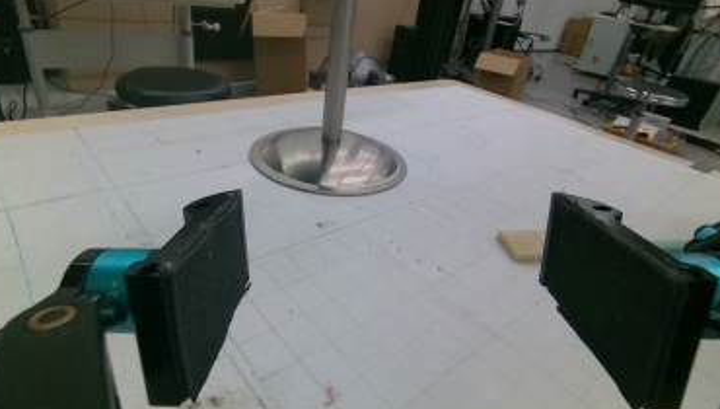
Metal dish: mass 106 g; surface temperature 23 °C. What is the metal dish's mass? The metal dish has a mass of 106 g.
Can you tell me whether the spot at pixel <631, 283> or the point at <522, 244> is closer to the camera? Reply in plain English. It's the spot at pixel <631, 283>.
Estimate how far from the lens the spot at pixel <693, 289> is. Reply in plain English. Depth: 6.2 cm.
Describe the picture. Two black gripper fingers with teal parts reach over a white, line-marked tabletop holding a shiny metal dish with a pole rising from it and a small wooden piece, with stools and cardboard boxes in the room behind.
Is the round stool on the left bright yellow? No, its seat is black.
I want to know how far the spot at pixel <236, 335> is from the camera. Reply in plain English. That's 21.1 cm.
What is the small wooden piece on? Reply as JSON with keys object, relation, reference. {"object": "small wooden piece", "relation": "on", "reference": "white tabletop"}
